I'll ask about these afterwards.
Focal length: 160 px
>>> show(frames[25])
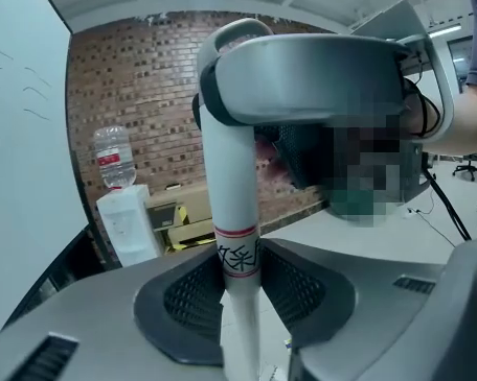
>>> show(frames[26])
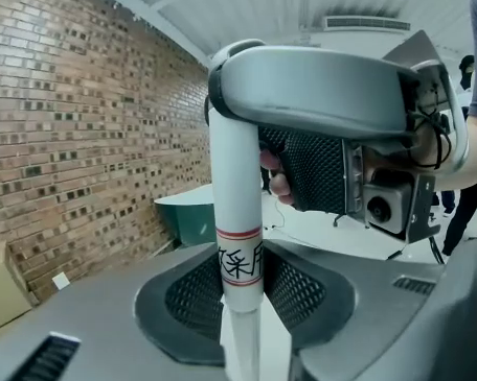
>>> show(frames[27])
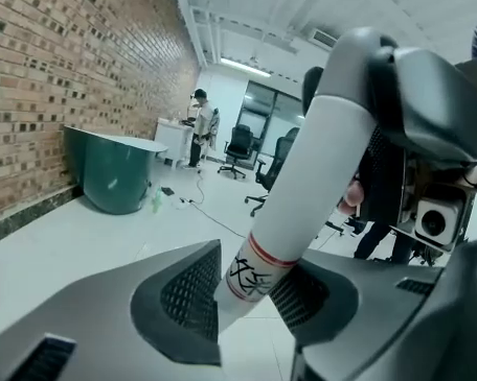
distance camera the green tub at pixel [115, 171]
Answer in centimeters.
86.6

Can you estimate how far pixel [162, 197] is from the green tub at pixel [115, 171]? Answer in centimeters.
81.1

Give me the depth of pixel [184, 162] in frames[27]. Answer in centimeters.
322.7

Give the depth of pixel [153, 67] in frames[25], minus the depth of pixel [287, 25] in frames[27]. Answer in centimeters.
-57.4

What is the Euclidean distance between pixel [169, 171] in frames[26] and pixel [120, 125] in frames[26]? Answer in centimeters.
67.2

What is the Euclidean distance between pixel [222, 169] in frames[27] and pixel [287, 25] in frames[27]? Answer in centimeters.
305.0

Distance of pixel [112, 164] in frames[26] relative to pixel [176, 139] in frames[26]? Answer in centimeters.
80.1

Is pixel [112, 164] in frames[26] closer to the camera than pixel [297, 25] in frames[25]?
yes

